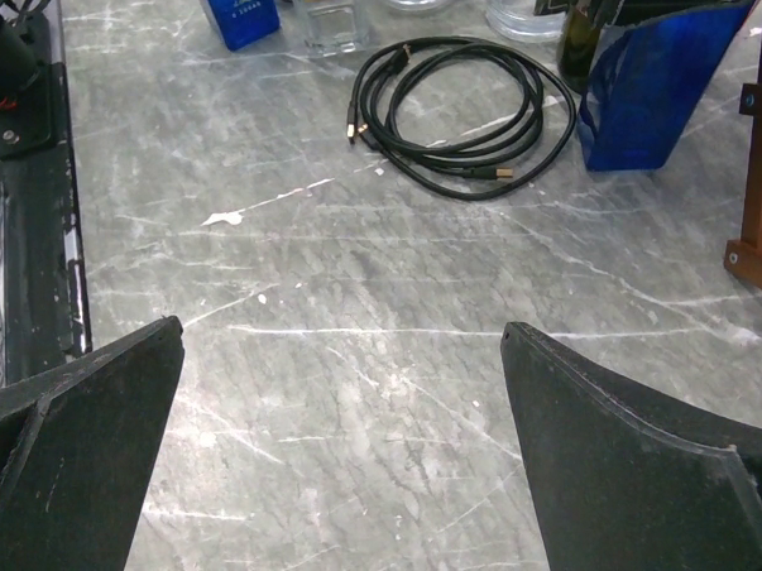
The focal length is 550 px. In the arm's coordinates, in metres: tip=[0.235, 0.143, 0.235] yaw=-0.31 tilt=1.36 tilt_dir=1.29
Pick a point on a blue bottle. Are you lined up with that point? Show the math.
Blue bottle: pixel (660, 58)
Where the gripper would land if it went straight down: (392, 460)
Offset right in the picture ~ 0.184 m
Offset up in the picture ~ 0.227 m
Picture right, in the arm's axes = (cos(yaw), sin(yaw)) = (cos(-0.31), sin(-0.31)) = (0.952, -0.305)
Picture up, in the arm's axes = (-sin(yaw), cos(yaw)) = (0.305, 0.952)
Move = offset right * picture right + offset up * picture up = 0.184 * (0.952, -0.305) + 0.227 * (0.305, 0.952) = (0.244, 0.160) m
Goal = tip + move = (0.235, 0.143) + (0.244, 0.160) = (0.479, 0.303) m
Distance to move = sqrt(0.244**2 + 0.160**2) = 0.292 m
Lined up (within 0.02 m)? 0.292 >= 0.02, so no
